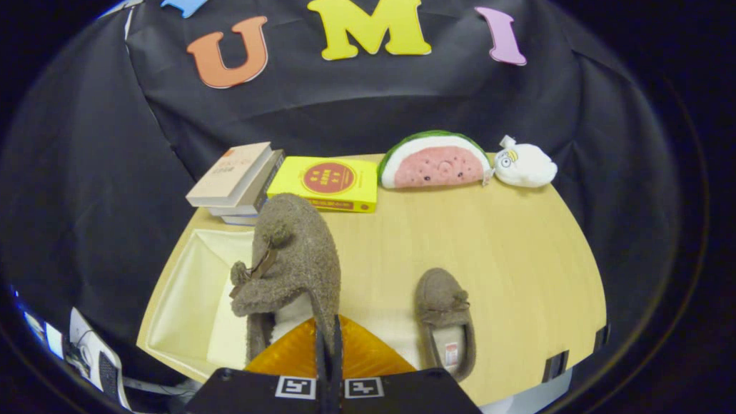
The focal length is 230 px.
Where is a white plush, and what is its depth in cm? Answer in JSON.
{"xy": [527, 170], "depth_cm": 43.9}
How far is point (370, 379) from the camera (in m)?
0.06
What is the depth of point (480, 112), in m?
0.65
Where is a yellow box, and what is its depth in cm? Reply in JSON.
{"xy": [330, 180], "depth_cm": 56.3}
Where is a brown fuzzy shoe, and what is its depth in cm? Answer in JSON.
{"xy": [444, 316], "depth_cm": 26.1}
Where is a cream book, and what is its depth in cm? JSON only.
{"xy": [219, 190], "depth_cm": 51.4}
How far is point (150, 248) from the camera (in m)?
0.83
